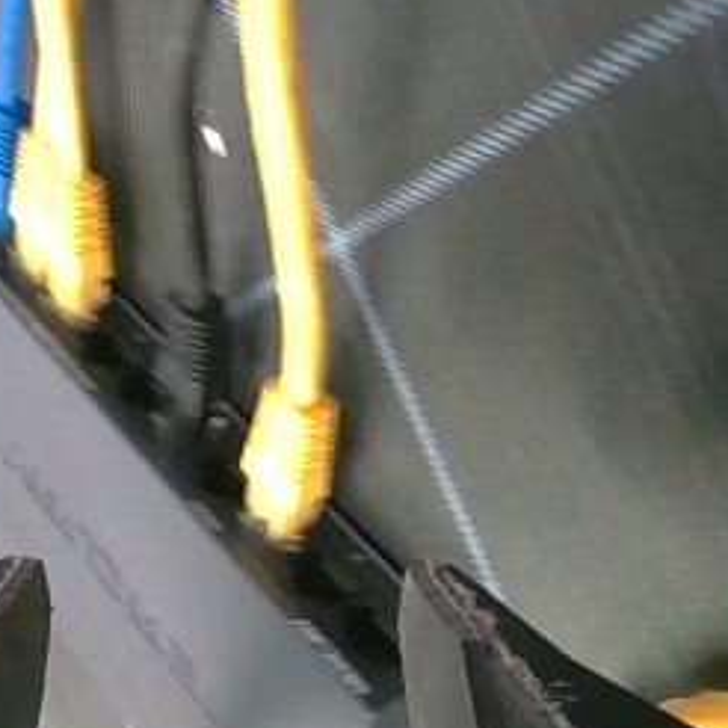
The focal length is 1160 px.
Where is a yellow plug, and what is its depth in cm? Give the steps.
Location: (288, 454)
Edge pixels: (243, 450), (331, 476)
Span in pixels = sqrt((331 - 243)^2 + (476 - 450)^2) = 92 px
Real span ≈ 1.7 cm
Distance = focal length * real span / span in pixels = 1160 * 1.7 / 92 = 21.4 cm
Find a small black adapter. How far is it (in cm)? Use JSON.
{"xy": [250, 655], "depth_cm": 22.6}
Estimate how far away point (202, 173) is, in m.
0.222
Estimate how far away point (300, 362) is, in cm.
18.9
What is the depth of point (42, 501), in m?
0.290
